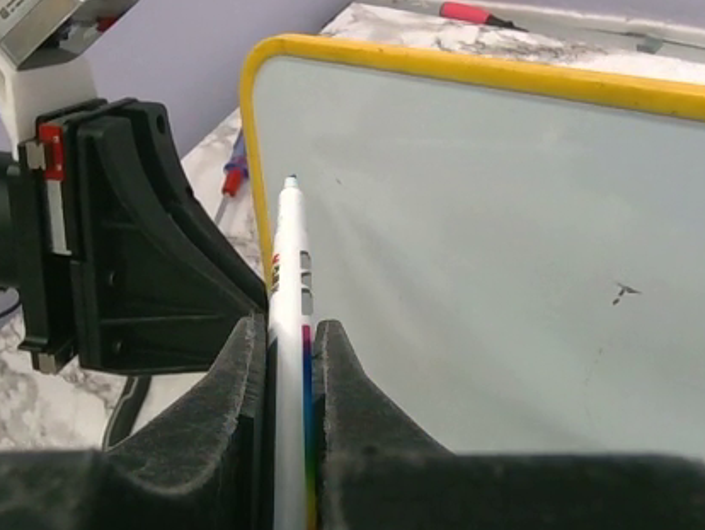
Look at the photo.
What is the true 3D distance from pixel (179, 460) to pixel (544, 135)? Looks like 11.5 cm.
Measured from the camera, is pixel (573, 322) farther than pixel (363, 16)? No.
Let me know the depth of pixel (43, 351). Around 24.8 cm.
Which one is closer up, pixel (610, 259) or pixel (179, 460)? The closer one is pixel (179, 460).
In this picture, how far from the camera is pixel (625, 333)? 16.2 cm, roughly.
